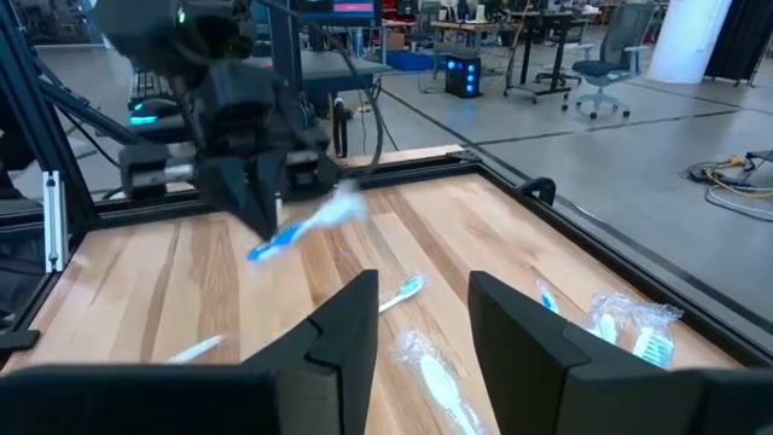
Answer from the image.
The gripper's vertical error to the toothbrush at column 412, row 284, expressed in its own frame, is 0.205 metres down.
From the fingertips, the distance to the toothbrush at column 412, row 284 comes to 0.410 metres.
